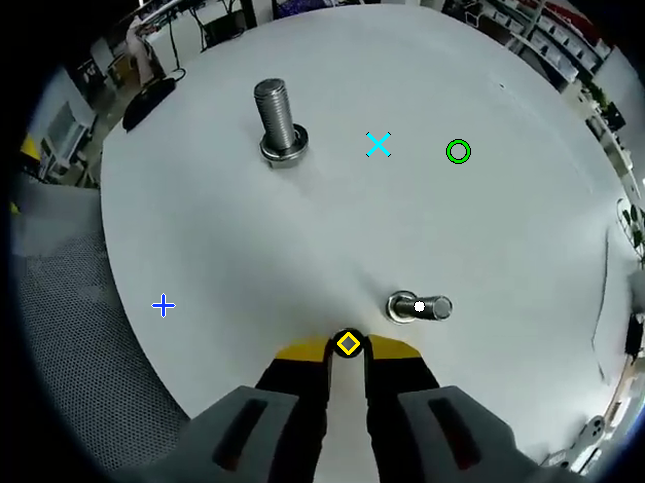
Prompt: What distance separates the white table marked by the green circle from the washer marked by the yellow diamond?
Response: 18.2 cm

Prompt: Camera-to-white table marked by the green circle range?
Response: 15.6 cm

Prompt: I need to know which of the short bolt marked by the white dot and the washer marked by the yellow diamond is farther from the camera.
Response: the washer

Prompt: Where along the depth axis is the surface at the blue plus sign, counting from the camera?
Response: 13.2 cm

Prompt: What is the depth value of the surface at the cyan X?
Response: 15.9 cm

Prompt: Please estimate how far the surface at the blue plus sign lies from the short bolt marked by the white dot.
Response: 17.5 cm

